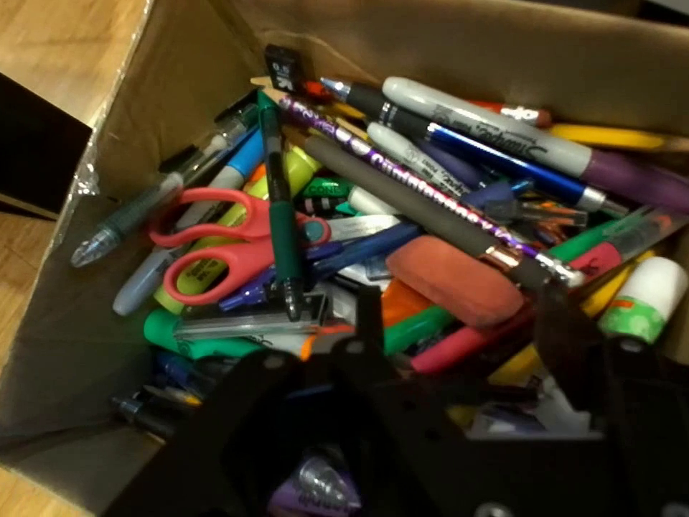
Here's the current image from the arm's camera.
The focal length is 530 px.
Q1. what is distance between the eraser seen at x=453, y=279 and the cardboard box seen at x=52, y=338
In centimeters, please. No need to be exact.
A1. 16

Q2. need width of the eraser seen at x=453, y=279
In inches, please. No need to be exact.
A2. 1

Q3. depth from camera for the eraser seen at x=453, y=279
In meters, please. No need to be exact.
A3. 0.20

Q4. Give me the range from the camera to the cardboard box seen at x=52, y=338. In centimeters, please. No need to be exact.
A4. 21

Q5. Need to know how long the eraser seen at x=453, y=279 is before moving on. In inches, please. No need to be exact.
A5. 2

